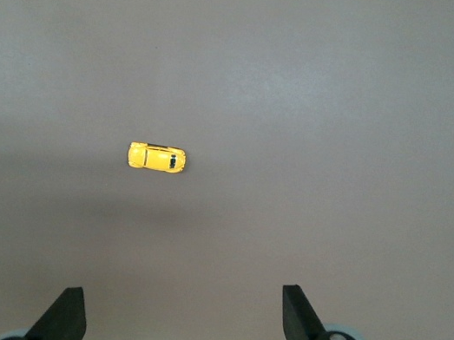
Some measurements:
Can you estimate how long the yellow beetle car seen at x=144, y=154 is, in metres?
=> About 0.105 metres, I think.
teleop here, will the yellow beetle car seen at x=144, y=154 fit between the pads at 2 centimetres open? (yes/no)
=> No
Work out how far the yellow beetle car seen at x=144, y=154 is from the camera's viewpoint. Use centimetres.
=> Around 60.4 centimetres.
